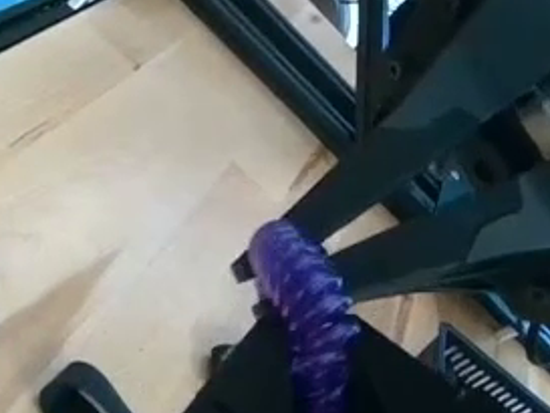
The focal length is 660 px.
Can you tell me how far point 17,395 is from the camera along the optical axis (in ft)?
0.877

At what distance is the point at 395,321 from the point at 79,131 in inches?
10.15

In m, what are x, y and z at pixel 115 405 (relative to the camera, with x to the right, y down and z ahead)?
(-0.068, 0.086, 0.277)

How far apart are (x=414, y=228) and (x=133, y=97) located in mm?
328

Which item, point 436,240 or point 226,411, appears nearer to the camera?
point 226,411

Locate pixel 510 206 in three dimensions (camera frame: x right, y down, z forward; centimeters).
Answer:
(4.4, 0.0, 12.3)

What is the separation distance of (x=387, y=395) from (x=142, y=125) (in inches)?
13.97

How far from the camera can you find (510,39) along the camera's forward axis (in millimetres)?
127

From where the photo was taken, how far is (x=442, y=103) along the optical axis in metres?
0.127

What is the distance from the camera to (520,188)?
0.124 metres

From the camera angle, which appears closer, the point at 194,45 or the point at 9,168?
the point at 9,168

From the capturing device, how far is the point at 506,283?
0.154 meters

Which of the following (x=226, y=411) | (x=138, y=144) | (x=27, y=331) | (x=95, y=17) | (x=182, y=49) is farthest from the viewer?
(x=182, y=49)

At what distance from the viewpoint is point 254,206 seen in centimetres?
43.9

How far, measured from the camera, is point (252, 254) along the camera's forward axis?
0.115 meters

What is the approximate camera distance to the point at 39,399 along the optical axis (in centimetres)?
26.9

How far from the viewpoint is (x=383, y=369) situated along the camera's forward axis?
0.082 metres

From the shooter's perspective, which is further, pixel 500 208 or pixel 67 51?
pixel 67 51

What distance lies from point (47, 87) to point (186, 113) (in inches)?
3.99

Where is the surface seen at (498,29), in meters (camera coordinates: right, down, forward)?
(0.043, -0.034, 0.127)

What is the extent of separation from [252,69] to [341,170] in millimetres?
423

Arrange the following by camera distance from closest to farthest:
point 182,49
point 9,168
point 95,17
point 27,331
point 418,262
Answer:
point 418,262
point 27,331
point 9,168
point 95,17
point 182,49

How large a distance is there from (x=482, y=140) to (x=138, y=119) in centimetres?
28.6
